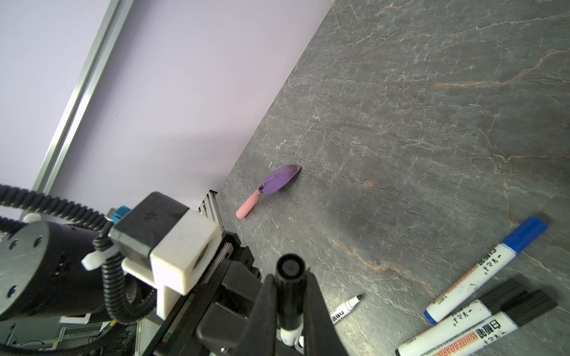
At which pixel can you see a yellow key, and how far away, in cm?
This image doesn't seem to have a yellow key in it.
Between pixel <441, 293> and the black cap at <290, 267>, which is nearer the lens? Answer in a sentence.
Between the black cap at <290, 267> and pixel <441, 293>, the one closer to the camera is the black cap at <290, 267>.
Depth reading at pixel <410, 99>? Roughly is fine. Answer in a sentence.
Pixel <410, 99> lies at roughly 32 cm from the camera.
